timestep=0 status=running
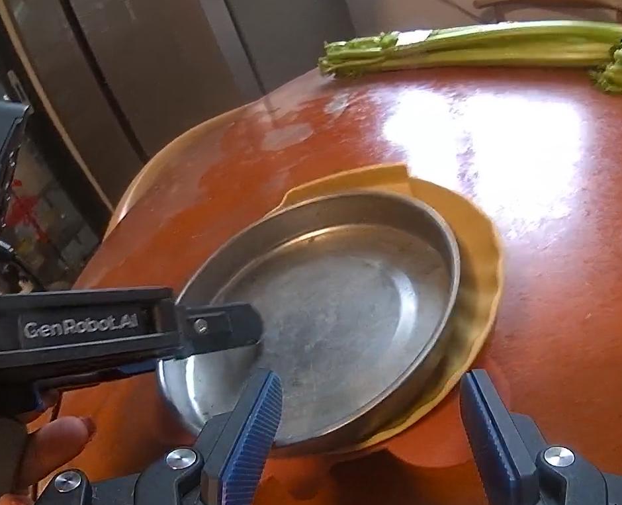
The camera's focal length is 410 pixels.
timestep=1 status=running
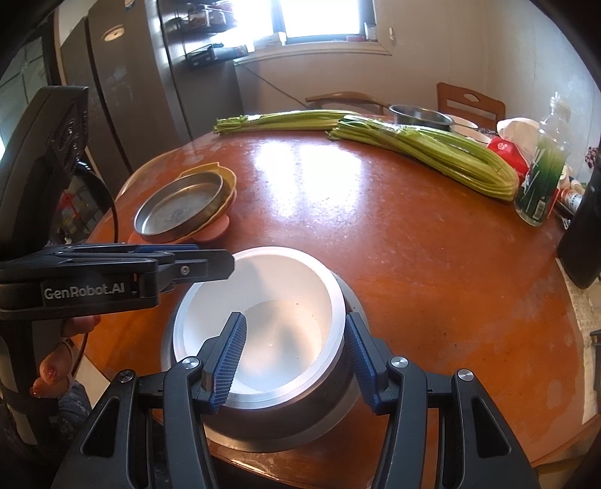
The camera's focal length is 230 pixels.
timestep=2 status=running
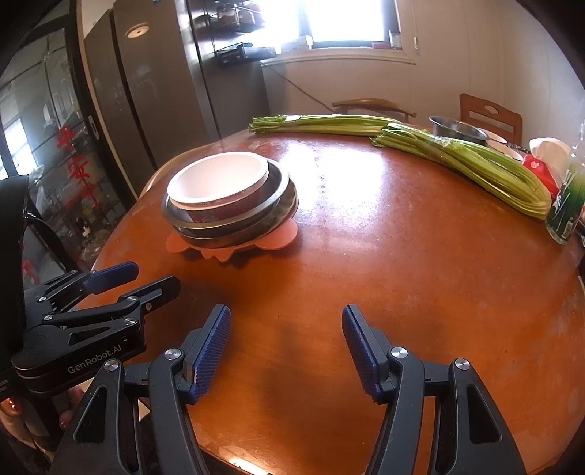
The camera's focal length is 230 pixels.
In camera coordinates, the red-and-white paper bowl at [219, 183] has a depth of 9.8 inches.
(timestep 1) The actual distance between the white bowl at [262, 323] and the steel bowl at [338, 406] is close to 3.1 inches.
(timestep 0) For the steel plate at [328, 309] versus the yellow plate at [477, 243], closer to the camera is the yellow plate.
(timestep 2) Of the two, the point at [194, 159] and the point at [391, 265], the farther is the point at [194, 159].
